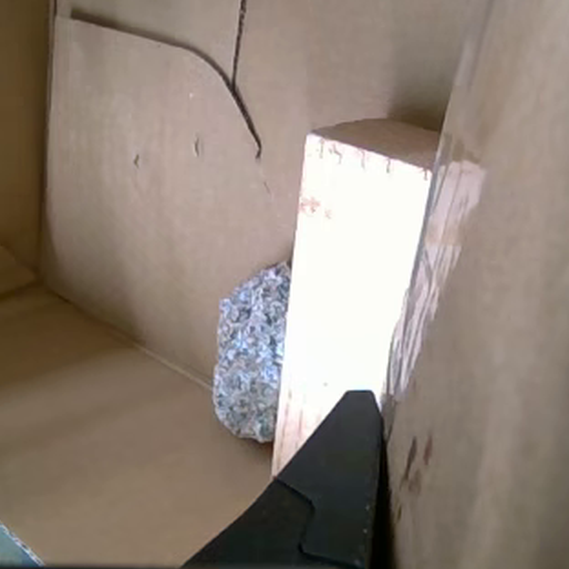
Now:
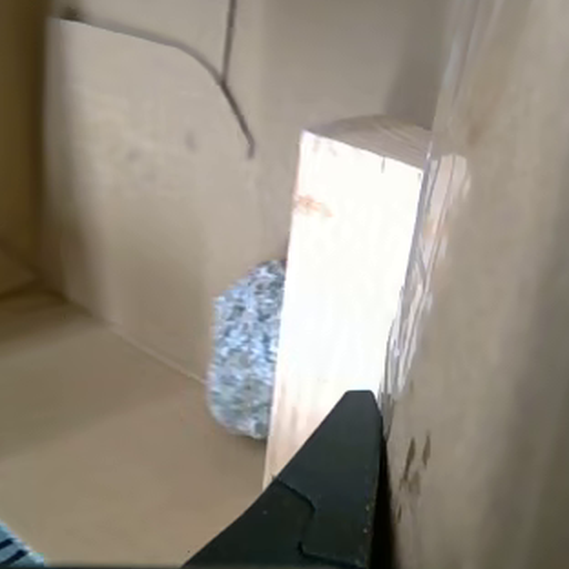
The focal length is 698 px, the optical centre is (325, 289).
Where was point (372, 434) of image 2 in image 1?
on the gripper
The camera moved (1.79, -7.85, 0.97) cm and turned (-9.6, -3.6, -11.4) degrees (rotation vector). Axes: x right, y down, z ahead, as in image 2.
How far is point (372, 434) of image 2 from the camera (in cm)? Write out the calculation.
In image 1: it moves with the camera, so can't triangulate
Estimated depth: about 8.6 cm
